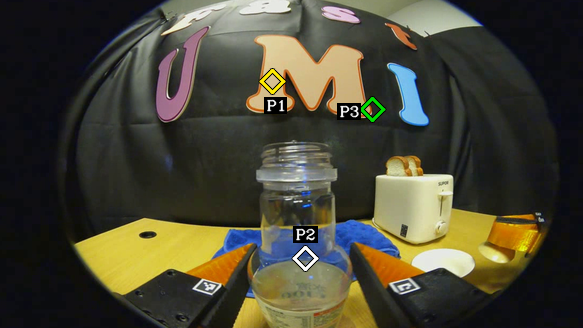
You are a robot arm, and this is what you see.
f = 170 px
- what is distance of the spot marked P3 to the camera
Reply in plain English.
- I'd say 17.2 inches.
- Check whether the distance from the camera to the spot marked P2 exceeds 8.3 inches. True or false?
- False.
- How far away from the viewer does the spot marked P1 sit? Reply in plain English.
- About 15.2 inches from the camera.
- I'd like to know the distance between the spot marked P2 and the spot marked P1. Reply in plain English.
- approx 16.9 inches
